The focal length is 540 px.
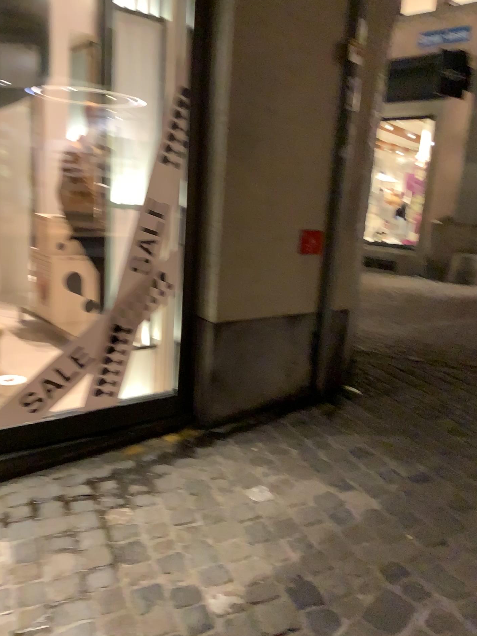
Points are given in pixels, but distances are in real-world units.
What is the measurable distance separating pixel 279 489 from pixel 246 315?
86 centimetres

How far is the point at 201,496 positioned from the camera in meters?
2.02

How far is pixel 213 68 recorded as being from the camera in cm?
219

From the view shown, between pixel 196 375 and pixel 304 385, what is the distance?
69cm

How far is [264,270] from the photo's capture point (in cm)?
260

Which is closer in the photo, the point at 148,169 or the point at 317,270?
the point at 148,169

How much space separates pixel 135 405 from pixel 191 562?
36.4 inches

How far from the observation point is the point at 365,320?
436cm

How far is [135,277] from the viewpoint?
2.35 metres

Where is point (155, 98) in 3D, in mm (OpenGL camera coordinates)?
(-343, 913, -2217)

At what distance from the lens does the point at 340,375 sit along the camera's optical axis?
3075 millimetres

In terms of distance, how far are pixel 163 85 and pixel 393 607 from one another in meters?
2.06

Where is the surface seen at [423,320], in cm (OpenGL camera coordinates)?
(152, -2, -440)

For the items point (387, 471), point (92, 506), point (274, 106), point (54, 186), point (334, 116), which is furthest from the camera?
point (54, 186)

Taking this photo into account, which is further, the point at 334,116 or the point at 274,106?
the point at 334,116

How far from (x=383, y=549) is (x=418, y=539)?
0.45 ft

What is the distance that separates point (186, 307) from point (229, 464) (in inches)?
28.8

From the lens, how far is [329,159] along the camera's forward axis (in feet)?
8.83

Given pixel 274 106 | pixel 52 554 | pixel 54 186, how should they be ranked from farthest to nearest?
pixel 54 186, pixel 274 106, pixel 52 554

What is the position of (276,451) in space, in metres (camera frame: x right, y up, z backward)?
(0.17, -0.58, -2.34)

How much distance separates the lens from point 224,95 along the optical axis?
7.33 ft

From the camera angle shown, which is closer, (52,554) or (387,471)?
(52,554)

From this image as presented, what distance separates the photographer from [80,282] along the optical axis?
4.23 m
